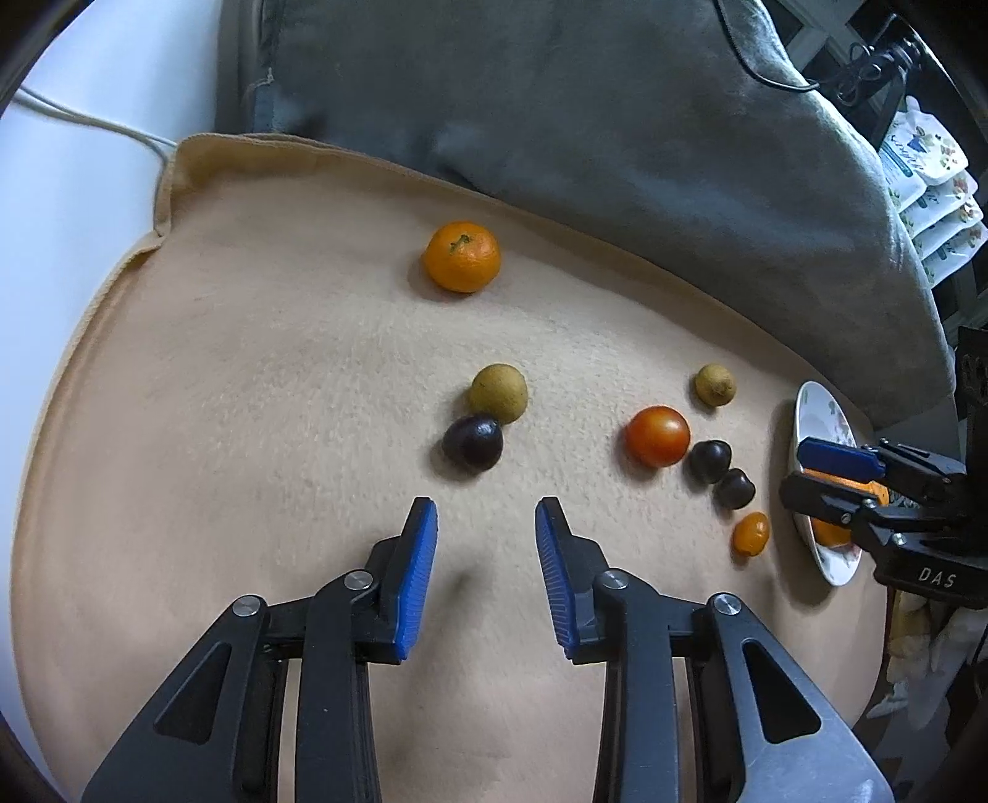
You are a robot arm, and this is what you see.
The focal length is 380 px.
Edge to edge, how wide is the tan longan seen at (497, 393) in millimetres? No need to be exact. Approx. 23 mm.
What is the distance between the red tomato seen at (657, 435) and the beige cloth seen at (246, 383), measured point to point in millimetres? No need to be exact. Approx. 180 mm.
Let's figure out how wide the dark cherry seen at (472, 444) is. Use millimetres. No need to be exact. Approx. 23 mm.
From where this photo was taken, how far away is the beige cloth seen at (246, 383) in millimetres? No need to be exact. Approx. 130 mm.
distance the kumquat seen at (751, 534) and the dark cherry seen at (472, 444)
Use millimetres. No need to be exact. Approx. 173 mm.
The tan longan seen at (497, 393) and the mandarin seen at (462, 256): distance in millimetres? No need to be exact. Approx. 65 mm.
